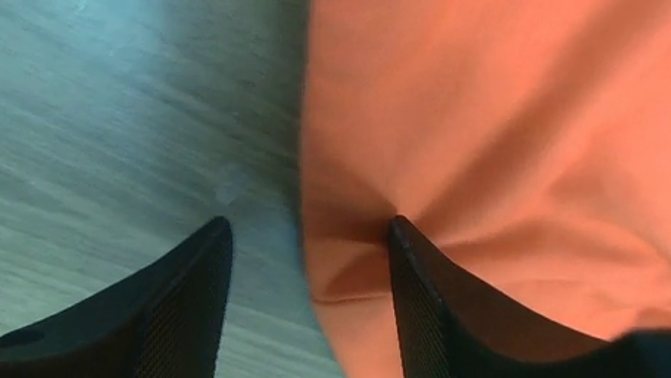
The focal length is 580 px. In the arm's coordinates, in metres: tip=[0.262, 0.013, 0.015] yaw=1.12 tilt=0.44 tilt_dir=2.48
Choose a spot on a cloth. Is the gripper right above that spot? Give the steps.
Cloth: at (554, 62)
Going straight down, the gripper lands at: (305, 224)
Offset right in the picture: about 0.060 m
Offset up in the picture: about 0.042 m
Picture right, in the arm's axes = (cos(yaw), sin(yaw)) = (cos(1.12), sin(1.12)) = (0.436, 0.900)
Picture up, in the arm's axes = (-sin(yaw), cos(yaw)) = (-0.900, 0.436)
Move = offset right * picture right + offset up * picture up = 0.060 * (0.436, 0.900) + 0.042 * (-0.900, 0.436) = (-0.012, 0.072) m
Goal = tip + move = (0.262, 0.013) + (-0.012, 0.072) = (0.250, 0.085) m
Distance to move = sqrt((-0.012)^2 + 0.072^2) = 0.073 m
Lined up (within 0.02 m)? 0.073 >= 0.02, so no
